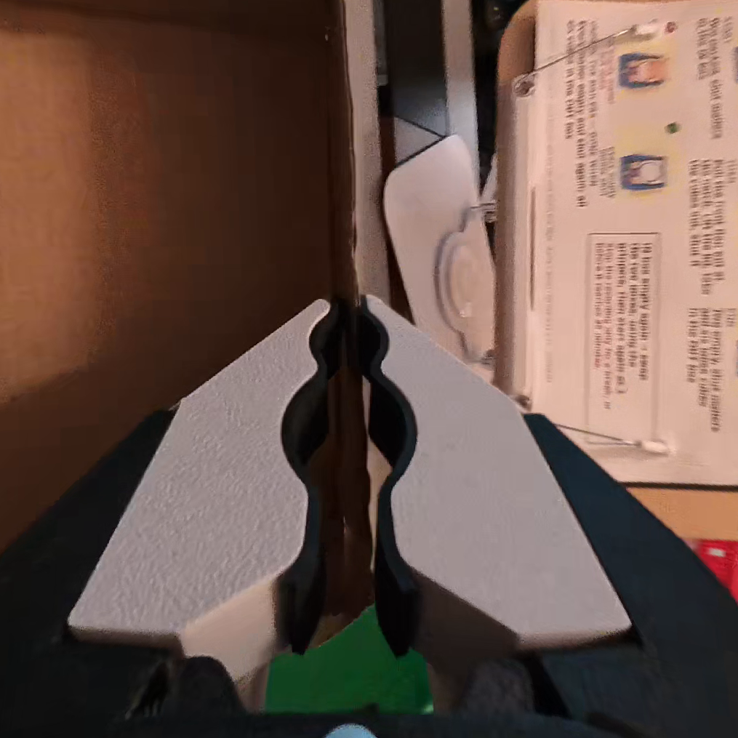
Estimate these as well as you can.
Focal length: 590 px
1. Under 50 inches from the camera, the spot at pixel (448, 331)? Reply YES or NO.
YES
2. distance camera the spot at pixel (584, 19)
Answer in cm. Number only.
35.9
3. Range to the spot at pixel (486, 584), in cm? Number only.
7.0
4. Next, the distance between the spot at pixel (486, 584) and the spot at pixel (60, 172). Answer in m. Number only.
0.143
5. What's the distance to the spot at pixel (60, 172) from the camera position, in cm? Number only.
14.7
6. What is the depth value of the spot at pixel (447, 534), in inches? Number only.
3.0
